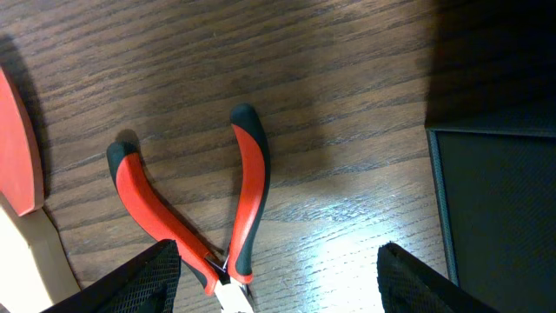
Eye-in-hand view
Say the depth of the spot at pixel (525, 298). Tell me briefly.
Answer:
Roughly 0.095 m.
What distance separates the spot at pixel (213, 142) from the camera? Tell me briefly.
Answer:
It's roughly 0.135 m from the lens.
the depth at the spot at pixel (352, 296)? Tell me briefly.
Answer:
Somewhere near 0.142 m.
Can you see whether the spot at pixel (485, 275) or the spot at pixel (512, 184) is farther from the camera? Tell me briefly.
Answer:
That's the spot at pixel (485, 275).
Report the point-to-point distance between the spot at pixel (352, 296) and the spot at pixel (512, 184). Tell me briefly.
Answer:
Approximately 0.090 m.
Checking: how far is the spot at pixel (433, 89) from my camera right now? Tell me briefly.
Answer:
Roughly 0.129 m from the viewpoint.
